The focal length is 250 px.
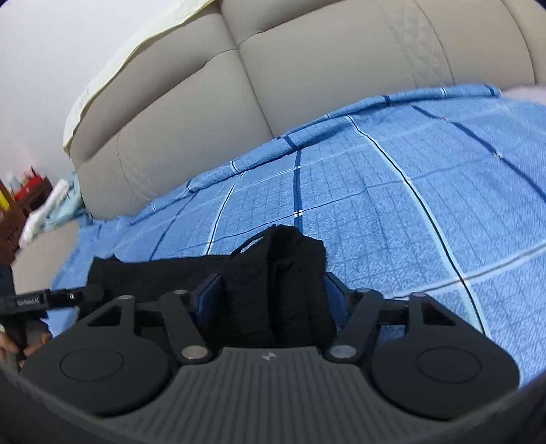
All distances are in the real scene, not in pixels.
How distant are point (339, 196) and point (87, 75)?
0.942 metres

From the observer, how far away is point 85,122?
0.582 m

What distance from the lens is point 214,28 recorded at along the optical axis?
43.7cm

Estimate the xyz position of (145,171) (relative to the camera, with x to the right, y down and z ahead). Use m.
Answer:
(-0.302, -0.114, 0.550)

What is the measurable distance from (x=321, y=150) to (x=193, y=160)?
0.292 m

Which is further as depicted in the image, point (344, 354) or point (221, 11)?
point (221, 11)

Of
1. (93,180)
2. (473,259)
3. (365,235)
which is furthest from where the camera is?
(93,180)

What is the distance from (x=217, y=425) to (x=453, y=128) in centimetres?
31.8

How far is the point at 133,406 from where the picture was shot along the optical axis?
0.115 ft

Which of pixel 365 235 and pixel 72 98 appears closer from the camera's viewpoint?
pixel 365 235

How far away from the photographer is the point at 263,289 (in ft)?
0.441

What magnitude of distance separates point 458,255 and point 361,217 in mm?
83

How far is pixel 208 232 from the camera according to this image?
11.70 inches

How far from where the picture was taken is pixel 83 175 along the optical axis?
2.215ft

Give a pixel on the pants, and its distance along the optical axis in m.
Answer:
[282,280], 0.146 m

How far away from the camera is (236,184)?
1.262 feet

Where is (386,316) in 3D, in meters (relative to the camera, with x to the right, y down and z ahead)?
(0.041, 0.035, 0.081)

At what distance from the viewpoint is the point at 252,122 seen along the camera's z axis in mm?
474
